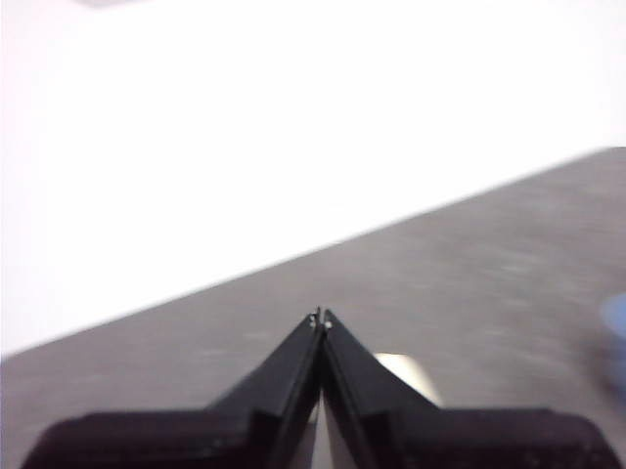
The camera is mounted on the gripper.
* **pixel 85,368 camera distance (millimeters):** 656
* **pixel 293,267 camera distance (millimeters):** 807
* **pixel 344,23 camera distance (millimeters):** 726
